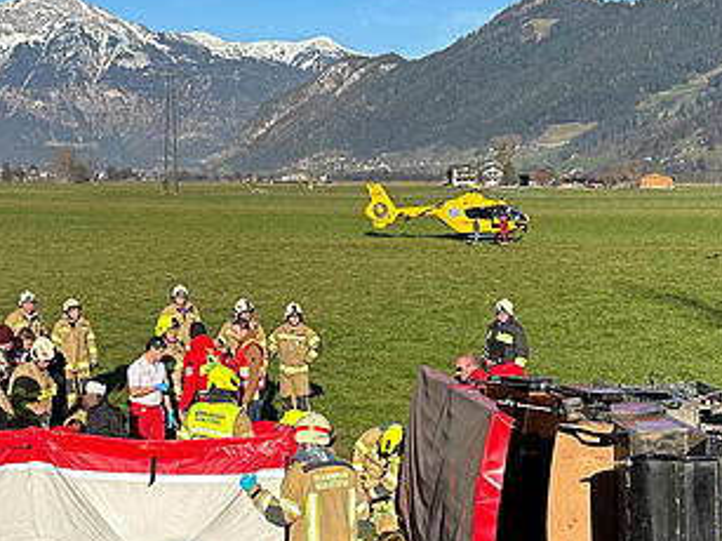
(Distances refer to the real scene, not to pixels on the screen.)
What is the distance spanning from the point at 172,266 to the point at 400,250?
14196 mm

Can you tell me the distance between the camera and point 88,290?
33352 mm

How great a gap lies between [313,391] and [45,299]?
1457 cm

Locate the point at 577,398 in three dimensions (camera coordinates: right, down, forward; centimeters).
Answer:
(189, 116, 1000)

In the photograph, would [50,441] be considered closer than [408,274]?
Yes

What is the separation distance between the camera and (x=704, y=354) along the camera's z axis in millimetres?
24150

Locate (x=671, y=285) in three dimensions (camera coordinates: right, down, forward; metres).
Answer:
(9.96, 0.57, 37.41)

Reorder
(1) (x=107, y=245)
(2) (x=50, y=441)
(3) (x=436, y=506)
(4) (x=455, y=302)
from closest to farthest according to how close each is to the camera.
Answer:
1. (2) (x=50, y=441)
2. (3) (x=436, y=506)
3. (4) (x=455, y=302)
4. (1) (x=107, y=245)

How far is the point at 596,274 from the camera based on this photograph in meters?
41.3

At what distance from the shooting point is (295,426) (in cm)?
908

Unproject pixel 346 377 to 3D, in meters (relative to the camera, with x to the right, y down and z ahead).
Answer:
(-0.30, 2.04, 20.50)

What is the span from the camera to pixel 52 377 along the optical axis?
1461 centimetres

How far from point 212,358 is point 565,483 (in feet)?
21.2

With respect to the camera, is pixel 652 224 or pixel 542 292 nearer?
pixel 542 292

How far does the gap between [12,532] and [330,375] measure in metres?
12.7

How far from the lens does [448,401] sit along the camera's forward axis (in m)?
10.0

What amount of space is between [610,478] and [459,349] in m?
15.5

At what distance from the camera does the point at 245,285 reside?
3591 centimetres

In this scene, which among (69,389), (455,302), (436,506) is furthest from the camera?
(455,302)

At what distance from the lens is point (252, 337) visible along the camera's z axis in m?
15.7

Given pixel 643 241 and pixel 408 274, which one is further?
pixel 643 241

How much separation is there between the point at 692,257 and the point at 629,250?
14.5 feet

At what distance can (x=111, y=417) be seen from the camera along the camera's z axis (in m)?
11.4
